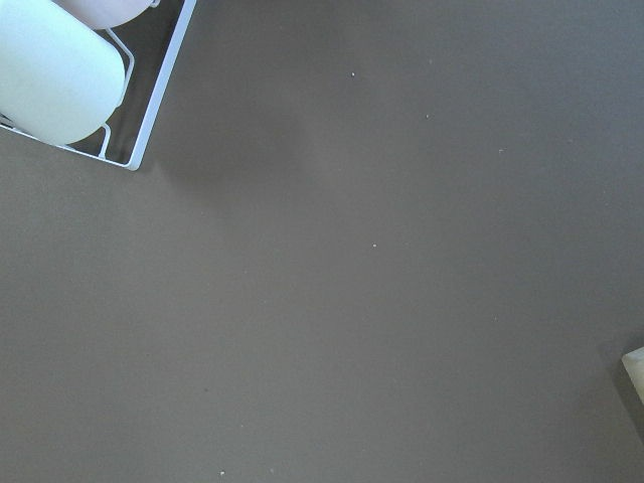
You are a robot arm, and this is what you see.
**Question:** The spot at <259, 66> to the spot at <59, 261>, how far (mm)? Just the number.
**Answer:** 219

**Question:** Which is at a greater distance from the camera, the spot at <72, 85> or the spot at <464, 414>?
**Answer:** spot at <464, 414>

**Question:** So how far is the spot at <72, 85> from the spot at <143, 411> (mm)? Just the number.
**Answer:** 235

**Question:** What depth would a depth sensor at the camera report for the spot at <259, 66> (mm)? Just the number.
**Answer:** 366

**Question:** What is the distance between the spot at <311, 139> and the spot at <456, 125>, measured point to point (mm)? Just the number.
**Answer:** 109

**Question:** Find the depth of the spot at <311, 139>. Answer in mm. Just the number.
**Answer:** 359

